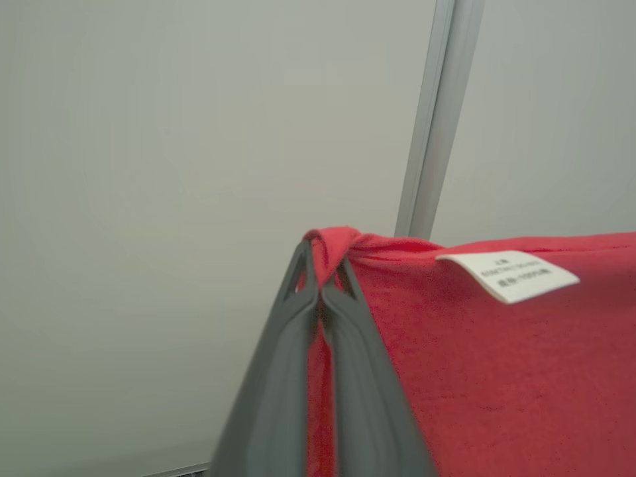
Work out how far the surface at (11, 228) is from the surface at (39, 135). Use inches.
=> 5 inches
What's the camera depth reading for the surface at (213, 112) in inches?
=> 15 inches
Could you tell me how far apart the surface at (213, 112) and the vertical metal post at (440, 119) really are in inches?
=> 12 inches
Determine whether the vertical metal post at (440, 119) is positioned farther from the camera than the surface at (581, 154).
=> no
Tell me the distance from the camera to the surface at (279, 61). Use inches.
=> 15 inches
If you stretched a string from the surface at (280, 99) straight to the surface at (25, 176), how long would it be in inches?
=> 12 inches
